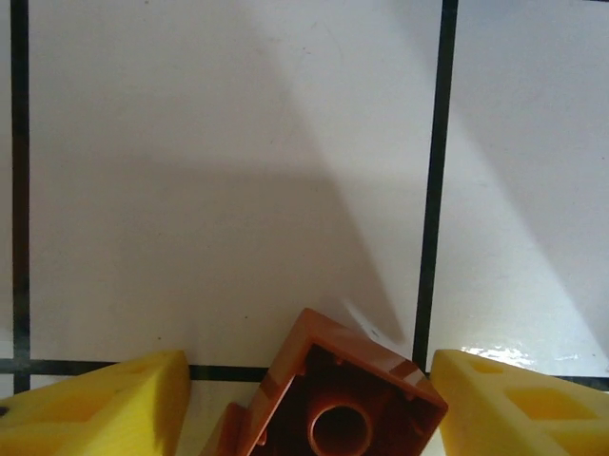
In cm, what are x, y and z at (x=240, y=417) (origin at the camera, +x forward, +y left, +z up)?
(9.0, 1.5, -4.5)

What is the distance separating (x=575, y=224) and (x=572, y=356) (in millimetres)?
35

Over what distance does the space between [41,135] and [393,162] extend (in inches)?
3.31

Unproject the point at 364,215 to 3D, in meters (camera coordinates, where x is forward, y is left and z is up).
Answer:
(0.093, -0.015, 0.004)

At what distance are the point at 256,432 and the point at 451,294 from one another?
0.189ft

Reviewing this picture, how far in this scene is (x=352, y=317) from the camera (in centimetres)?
9.5

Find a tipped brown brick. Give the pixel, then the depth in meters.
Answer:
(338, 400), 0.073 meters

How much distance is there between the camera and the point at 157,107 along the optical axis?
88mm

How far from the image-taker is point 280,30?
88mm

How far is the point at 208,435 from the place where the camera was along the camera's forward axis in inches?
3.80

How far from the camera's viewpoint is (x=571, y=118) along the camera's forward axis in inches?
3.69

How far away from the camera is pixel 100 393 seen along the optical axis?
0.232ft

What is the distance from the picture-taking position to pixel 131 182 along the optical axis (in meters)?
0.09

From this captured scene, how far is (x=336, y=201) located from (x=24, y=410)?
0.240ft

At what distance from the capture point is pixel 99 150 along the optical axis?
0.290ft
